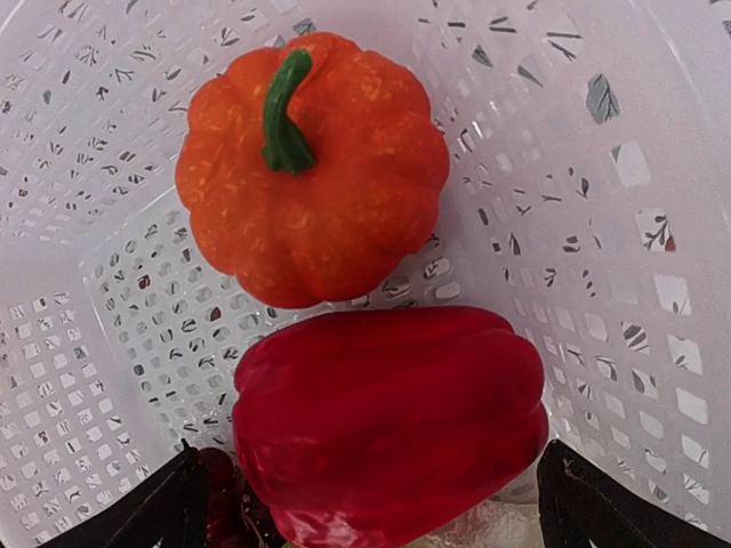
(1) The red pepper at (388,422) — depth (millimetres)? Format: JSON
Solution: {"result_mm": 86}
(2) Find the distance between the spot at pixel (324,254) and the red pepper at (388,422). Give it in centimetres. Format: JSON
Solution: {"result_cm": 4.3}
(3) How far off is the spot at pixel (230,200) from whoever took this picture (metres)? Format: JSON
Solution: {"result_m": 0.093}
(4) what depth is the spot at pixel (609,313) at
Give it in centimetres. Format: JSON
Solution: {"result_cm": 12.8}
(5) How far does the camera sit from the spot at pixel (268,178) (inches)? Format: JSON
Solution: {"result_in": 3.6}
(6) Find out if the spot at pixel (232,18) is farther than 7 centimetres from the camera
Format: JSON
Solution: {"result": true}
